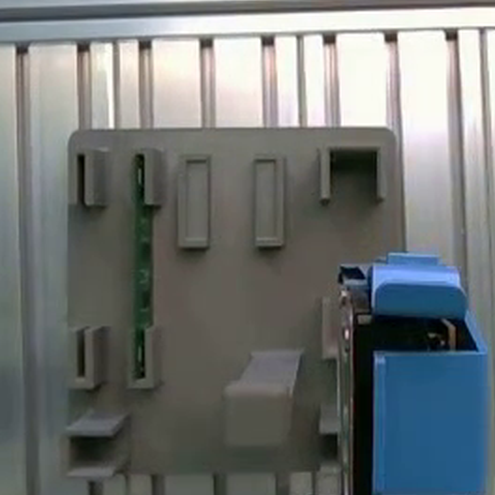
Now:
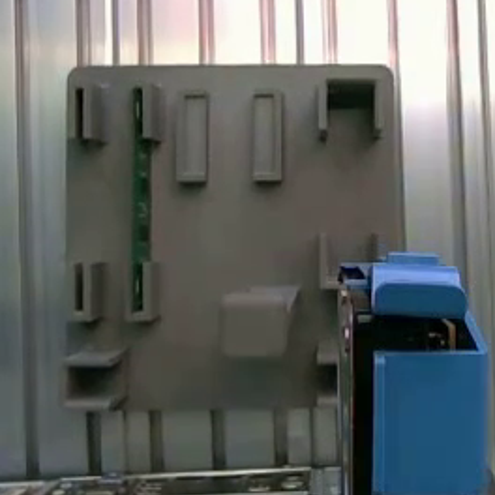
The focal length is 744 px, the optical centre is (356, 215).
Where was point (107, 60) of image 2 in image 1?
[109, 124]
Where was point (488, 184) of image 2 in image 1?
[490, 246]
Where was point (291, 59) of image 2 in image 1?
[293, 121]
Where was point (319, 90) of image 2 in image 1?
[322, 155]
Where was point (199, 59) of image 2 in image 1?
[201, 122]
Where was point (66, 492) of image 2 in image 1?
out of view
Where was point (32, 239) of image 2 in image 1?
[34, 301]
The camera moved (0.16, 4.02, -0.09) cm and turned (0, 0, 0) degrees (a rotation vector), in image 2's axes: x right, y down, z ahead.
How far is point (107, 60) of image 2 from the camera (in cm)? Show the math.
Same point in image 1: (109, 124)
Lens distortion: small
Without the rotation = (109, 124) rotated by (0, 0, 0) degrees = (109, 124)
Shift in y = 124 - 60 = 64 px
Pixels from centre = 124 - 215 = -91 px
Depth = (focal length * move down - pixels from centre * move ahead) / shift = (744 * 4.02 - (-91) * (-0.09)) / 64 = (2990.88 - 8.19) / 64 = 2982.69 / 64 = 46.6 cm
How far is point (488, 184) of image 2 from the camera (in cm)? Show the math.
Same point in image 1: (490, 246)
Lens distortion: small
Without the rotation = (490, 246) rotated by (0, 0, 0) degrees = (490, 246)
Shift in y = 246 - 184 = 62 px
Pixels from centre = 246 - 215 = 31 px
Depth = (focal length * move down - pixels from centre * move ahead) / shift = (744 * 4.02 - 31 * (-0.09)) / 62 = (2990.88 - (-2.79)) / 62 = 2993.67 / 62 = 48.3 cm
